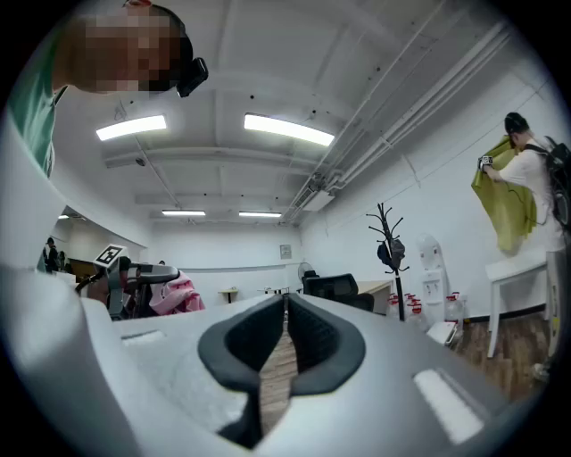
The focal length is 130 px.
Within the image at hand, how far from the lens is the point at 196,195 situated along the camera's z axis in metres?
3.611

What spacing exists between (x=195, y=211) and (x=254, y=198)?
5.958 feet

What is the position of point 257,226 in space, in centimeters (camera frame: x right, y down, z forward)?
(-119.0, -2.7, 528.9)

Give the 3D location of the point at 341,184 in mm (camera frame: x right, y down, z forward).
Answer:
(1196, -945, 2789)

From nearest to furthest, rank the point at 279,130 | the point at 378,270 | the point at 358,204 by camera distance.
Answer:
the point at 279,130, the point at 378,270, the point at 358,204

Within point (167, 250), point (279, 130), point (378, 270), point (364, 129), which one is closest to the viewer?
point (279, 130)

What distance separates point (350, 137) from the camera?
222.0 centimetres

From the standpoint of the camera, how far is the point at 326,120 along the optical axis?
2067 millimetres

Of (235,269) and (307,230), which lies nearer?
(235,269)

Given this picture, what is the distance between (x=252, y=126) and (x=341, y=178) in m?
1.946

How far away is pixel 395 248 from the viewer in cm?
109.2

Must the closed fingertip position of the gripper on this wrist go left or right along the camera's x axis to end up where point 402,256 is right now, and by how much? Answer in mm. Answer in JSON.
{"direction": "right", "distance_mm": 1110}

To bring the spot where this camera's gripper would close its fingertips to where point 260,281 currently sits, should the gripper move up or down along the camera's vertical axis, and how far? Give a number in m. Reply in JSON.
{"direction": "down", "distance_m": 1.958}

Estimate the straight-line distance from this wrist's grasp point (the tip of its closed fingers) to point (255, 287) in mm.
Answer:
5083

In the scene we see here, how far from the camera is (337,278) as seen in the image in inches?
30.17

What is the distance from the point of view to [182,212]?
311.8 cm

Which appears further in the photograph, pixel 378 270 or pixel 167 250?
pixel 167 250

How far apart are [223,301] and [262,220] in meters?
3.276

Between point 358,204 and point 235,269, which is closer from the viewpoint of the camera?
point 358,204

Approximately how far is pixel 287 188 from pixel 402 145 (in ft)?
9.993

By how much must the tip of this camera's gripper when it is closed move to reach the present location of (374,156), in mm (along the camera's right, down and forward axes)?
(1507, -1266, 1821)

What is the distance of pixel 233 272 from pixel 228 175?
3256 millimetres

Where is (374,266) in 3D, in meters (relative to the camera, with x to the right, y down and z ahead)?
(1.759, 0.799, 2.388)

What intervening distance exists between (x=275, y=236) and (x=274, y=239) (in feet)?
0.389

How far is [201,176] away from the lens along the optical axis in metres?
2.949

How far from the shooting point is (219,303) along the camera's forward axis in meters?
3.977

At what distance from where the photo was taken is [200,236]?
4408mm
